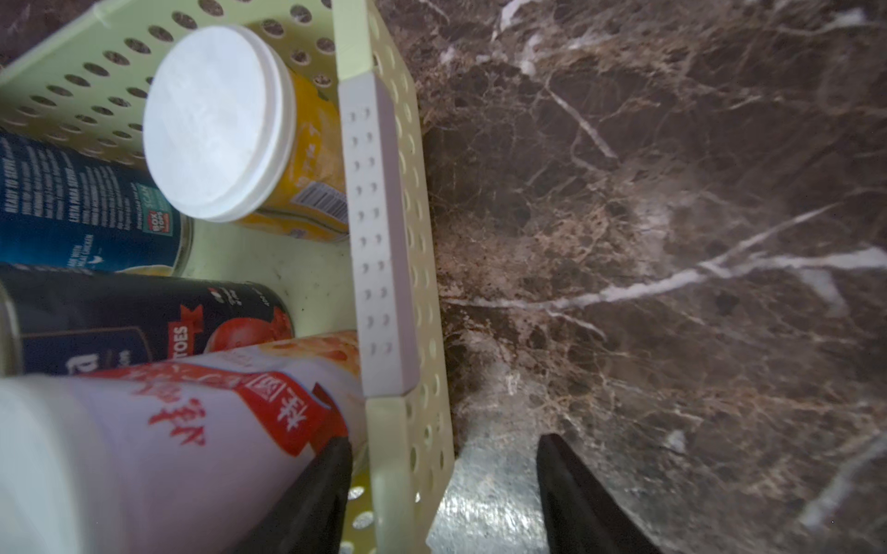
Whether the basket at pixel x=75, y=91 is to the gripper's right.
no

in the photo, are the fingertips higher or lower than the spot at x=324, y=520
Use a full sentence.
The fingertips are higher in the photo.

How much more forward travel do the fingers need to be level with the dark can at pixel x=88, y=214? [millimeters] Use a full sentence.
Ignoring sideways offset, the dark can at pixel x=88, y=214 is ahead of the fingertips along the gripper's axis by 100 mm.

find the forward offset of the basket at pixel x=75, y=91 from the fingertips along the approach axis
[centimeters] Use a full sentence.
Moving straight along its axis, the tool tip reaches the level of the basket at pixel x=75, y=91 after 11.2 cm.

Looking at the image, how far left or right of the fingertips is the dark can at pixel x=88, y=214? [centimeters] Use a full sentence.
Seen from the wrist camera, the dark can at pixel x=88, y=214 is offset from the fingertips by 19.2 cm left.

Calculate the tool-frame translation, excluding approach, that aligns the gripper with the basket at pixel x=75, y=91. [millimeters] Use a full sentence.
To line the gripper up with the basket at pixel x=75, y=91 in its own frame, it should move 183 mm left and 96 mm up.

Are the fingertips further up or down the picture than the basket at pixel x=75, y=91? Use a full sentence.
The fingertips are further down in the picture.

